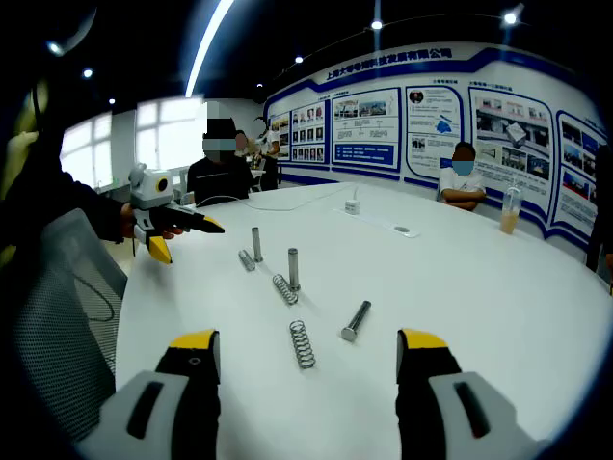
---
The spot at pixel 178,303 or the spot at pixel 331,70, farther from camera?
the spot at pixel 331,70

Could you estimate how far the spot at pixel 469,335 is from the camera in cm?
15.3 cm

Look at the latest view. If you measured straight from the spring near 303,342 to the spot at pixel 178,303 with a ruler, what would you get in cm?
17.2 cm

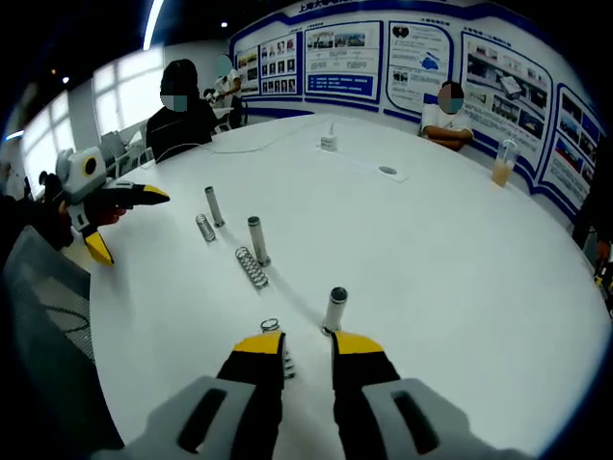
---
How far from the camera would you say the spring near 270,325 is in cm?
15.9 cm

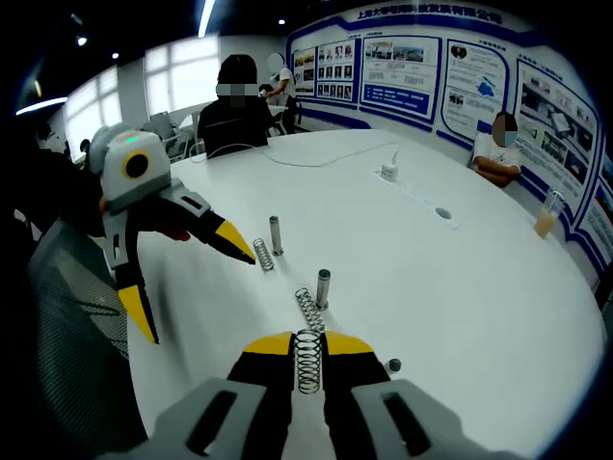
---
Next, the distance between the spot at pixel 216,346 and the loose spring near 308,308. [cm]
11.0 cm

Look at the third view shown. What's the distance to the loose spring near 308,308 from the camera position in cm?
21.0 cm

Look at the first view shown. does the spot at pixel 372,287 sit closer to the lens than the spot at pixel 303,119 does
yes

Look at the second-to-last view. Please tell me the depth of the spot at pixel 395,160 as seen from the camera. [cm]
46.8 cm

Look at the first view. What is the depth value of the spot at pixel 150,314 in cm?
18.9 cm

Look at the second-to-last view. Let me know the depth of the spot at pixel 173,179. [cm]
40.6 cm

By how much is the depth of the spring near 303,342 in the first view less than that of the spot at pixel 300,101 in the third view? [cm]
350.5 cm

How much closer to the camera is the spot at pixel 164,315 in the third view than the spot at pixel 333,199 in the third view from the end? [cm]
59.4 cm

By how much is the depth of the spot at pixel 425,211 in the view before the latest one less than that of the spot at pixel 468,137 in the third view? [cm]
105.2 cm

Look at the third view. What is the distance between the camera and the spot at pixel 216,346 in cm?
17.2 cm

